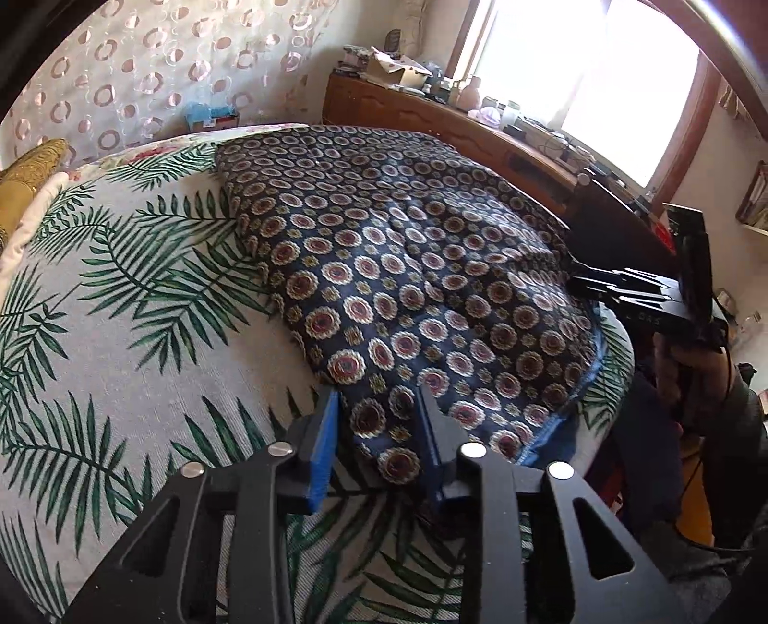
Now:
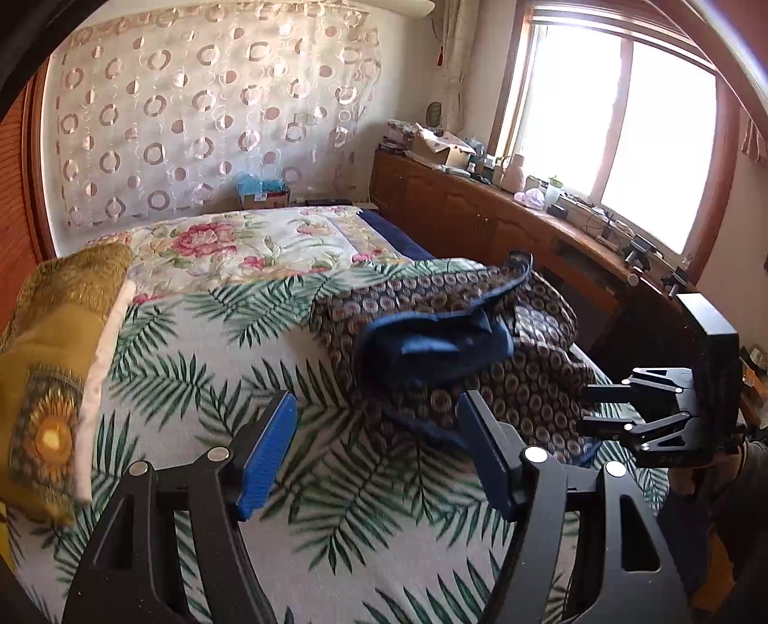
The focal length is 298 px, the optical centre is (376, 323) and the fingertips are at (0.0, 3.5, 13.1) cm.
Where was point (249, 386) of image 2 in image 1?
[139, 215]
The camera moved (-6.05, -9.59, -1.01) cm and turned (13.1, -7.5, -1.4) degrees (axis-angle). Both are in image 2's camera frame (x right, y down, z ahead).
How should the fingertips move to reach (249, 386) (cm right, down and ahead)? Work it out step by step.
In image 1: (139, 215)
Lens distortion: too large to triangulate
Estimated depth ≈ 21.3 cm
Right of the camera ≈ -9.9 cm
Down from the camera ≈ 4.9 cm
From the fingertips = (right, down, depth) − fingertips = (-9.9, 4.9, 21.3) − (0.0, 3.5, 13.1) = (-9.9, 1.4, 8.2) cm
Would the fingertips close on that exact spot? no
